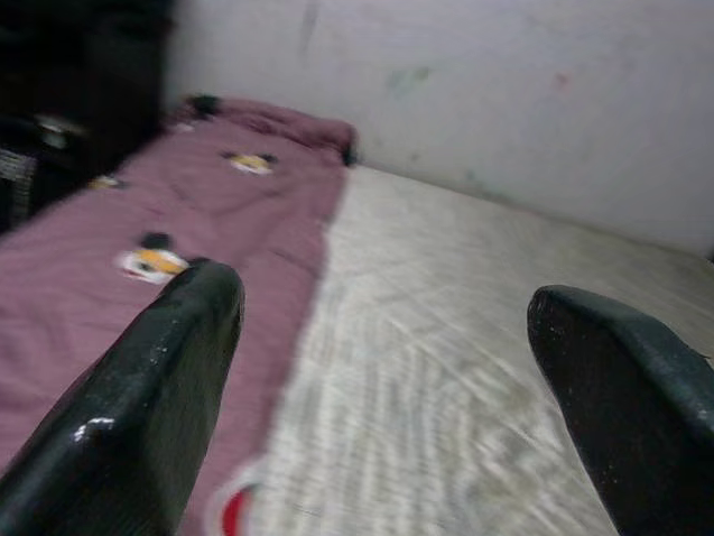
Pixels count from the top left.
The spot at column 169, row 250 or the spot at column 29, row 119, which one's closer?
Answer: the spot at column 169, row 250
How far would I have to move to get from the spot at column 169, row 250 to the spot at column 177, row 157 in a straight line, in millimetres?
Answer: 368 mm
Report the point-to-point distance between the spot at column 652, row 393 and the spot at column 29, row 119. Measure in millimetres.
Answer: 1308 mm
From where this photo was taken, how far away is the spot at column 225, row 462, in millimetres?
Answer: 454 mm
